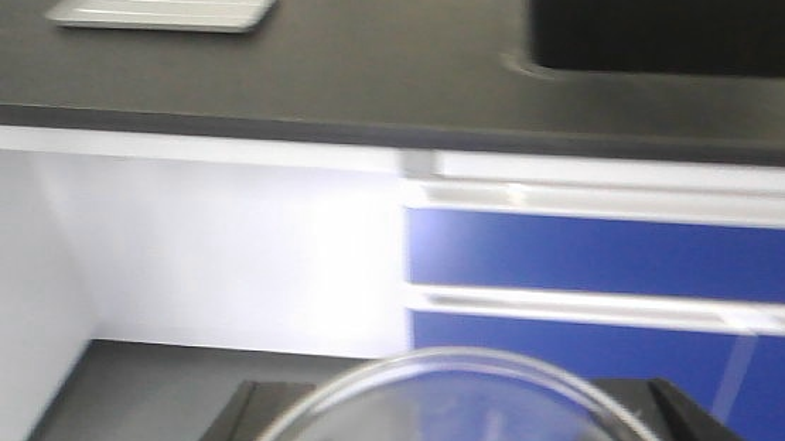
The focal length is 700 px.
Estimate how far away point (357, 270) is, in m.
1.292
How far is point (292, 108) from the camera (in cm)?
69.8
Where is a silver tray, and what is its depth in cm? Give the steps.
Pixel: (105, 3)
Edge pixels: (63, 1), (268, 8)
Span in pixels = √((268 − 63)² + (8 − 1)²) = 205 px
Physical span ≈ 25.5 cm
Depth = focal length × physical span / span in pixels = 700 × 25.5 / 205 = 87.1 cm
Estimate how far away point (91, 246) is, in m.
1.290
